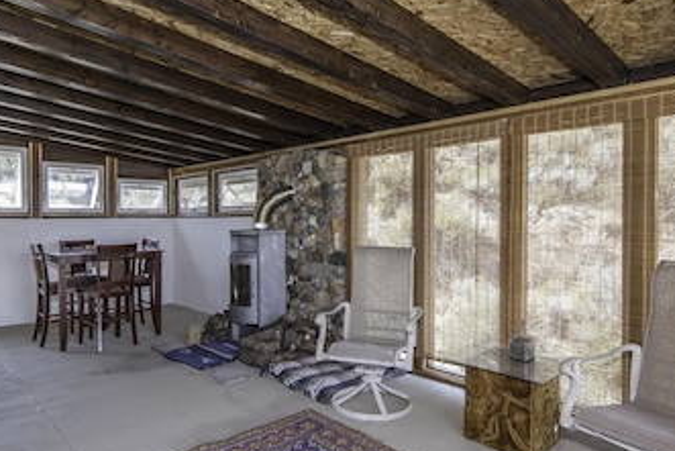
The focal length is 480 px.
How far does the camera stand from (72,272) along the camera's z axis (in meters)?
5.48

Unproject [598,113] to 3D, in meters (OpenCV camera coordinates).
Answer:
(1.72, -0.75, 3.27)

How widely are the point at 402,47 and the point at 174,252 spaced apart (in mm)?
5927

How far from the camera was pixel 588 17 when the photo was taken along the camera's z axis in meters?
2.51

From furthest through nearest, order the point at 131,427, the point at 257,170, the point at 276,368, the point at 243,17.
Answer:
the point at 257,170
the point at 276,368
the point at 131,427
the point at 243,17

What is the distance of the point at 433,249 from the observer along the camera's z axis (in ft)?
13.9

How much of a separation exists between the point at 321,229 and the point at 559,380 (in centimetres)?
255

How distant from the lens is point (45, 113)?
15.6ft

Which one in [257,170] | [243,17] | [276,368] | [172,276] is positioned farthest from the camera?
[172,276]

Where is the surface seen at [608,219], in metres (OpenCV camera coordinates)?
(1.76, -0.04, 3.22)

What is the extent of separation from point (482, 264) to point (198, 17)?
2.75 m

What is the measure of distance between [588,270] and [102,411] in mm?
3506

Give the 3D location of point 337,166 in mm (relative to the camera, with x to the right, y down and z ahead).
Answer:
(-22, -600, 4841)

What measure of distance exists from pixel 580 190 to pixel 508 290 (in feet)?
2.87

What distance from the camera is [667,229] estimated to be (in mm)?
2994

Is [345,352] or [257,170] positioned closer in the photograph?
[345,352]

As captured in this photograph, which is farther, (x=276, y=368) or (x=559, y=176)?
(x=276, y=368)

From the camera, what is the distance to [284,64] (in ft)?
10.8

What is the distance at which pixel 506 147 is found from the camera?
12.2ft

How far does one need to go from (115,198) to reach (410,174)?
474 centimetres

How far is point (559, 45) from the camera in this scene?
2.55 meters

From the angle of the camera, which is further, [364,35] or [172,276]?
[172,276]

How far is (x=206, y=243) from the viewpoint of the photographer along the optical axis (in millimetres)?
6885
